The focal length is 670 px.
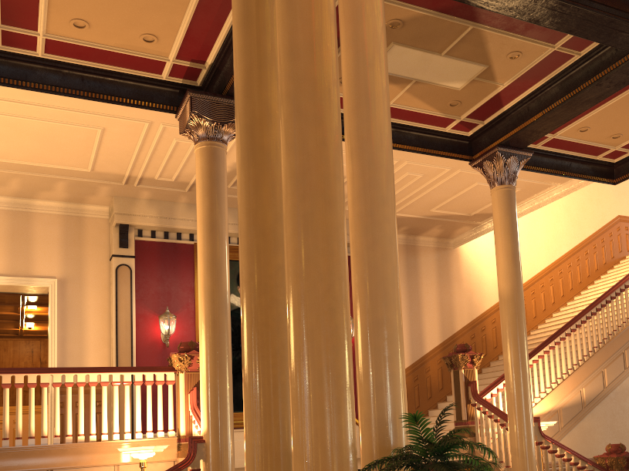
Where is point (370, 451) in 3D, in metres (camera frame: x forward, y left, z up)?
(4.37, -0.39, -1.45)

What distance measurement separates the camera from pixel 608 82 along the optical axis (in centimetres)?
808

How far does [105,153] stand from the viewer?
1045 cm

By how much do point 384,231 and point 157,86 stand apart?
4576mm

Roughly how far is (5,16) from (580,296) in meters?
13.7

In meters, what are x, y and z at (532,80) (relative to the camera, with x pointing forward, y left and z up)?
(8.60, -2.67, 1.90)

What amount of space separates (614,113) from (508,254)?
2.41 m

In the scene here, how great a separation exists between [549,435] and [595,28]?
640cm

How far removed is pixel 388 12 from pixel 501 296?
4.15m

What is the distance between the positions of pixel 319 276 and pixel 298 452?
928mm

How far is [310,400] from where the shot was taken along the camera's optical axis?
3.39 m

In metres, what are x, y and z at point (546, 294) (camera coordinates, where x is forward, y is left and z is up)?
(16.21, -5.74, -1.40)

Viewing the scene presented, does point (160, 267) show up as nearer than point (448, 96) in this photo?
No

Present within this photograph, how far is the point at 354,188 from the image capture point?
4.94 meters

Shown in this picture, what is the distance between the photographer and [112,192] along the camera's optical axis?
39.1ft

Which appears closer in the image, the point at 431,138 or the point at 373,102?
the point at 373,102

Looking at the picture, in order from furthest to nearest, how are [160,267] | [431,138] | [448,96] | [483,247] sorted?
[483,247] → [160,267] → [431,138] → [448,96]

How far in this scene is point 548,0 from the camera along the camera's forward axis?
21.7 feet

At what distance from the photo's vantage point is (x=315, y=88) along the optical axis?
3886mm

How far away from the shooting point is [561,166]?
1081 centimetres

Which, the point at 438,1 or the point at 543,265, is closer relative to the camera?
the point at 438,1

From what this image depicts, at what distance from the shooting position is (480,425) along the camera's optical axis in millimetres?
9621

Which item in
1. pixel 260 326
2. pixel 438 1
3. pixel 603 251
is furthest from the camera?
pixel 603 251
